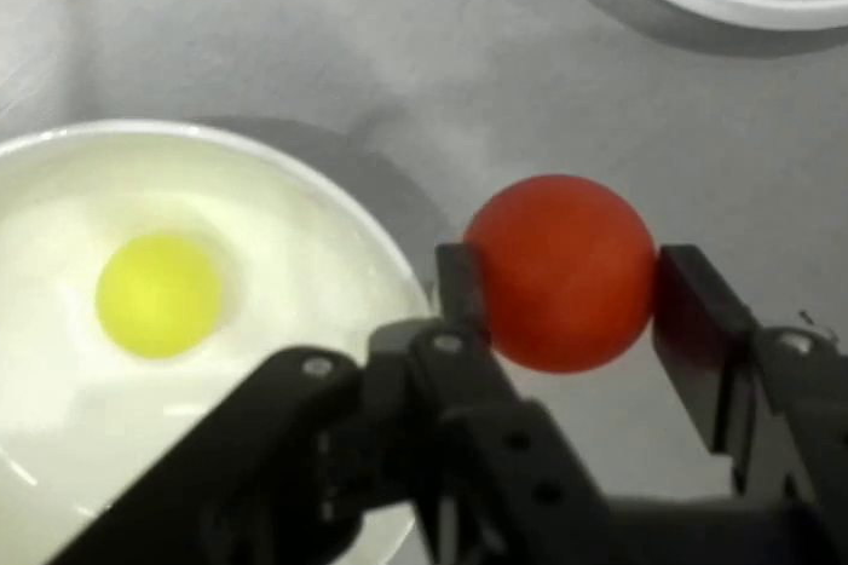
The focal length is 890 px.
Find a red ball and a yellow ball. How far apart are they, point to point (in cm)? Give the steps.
Red ball: pixel (559, 238), depth ≈ 16.5 cm
Yellow ball: pixel (161, 287), depth ≈ 27.7 cm
Offset in the image plane ≈ 10.6 cm
Depth offset = 27.7 − 16.5 = 11.2 cm
Total distance = √(offset in the image plane² + depth offset²) = √(10.6² + 11.2²) = 15.4 cm
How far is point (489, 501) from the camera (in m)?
0.089
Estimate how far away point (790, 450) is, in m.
0.099
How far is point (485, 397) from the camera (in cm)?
11.1
